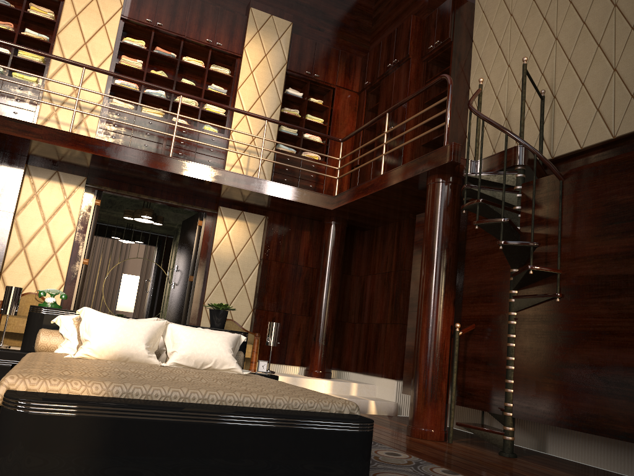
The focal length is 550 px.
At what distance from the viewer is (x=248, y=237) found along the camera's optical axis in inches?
264

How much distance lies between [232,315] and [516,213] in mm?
3553

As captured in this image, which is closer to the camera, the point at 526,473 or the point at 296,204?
the point at 526,473

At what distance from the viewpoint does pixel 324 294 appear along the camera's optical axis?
6551 millimetres

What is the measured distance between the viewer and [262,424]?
2.04m

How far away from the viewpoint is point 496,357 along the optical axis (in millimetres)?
4253

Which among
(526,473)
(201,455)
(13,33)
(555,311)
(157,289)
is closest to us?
(201,455)

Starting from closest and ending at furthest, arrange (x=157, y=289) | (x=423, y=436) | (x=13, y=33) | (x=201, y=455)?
(x=201, y=455) < (x=423, y=436) < (x=13, y=33) < (x=157, y=289)

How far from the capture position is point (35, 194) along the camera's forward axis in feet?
19.0

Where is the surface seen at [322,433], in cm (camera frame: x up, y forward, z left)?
(-76, 213, -2)

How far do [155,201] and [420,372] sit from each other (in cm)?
369

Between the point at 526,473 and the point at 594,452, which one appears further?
the point at 594,452

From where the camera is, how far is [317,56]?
754 cm

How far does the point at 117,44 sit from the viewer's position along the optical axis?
255 inches

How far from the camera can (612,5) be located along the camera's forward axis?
4.59m

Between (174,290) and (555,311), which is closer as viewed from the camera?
(555,311)

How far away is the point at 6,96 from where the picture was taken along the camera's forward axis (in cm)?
586

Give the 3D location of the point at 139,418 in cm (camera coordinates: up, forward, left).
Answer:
(-61, 186, 60)

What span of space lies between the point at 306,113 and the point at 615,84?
166 inches

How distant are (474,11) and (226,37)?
305cm

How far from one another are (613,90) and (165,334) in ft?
12.9

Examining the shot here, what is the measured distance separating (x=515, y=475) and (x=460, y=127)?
3842 mm

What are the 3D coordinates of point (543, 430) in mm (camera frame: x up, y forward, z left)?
(-1551, 4429, -1825)
